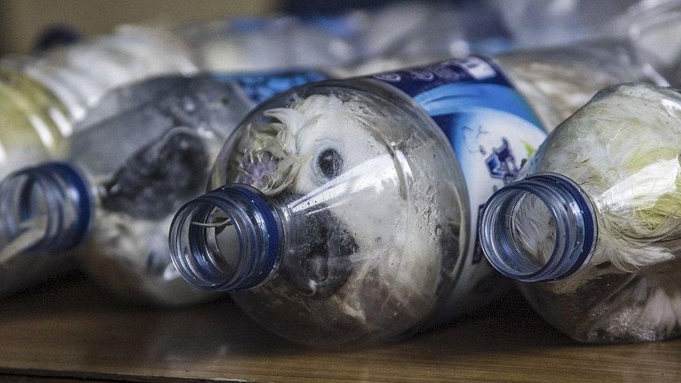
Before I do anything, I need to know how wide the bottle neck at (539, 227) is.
about 3.0 cm
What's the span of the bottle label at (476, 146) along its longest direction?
about 7.8 cm
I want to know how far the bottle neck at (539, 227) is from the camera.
about 35.7 cm
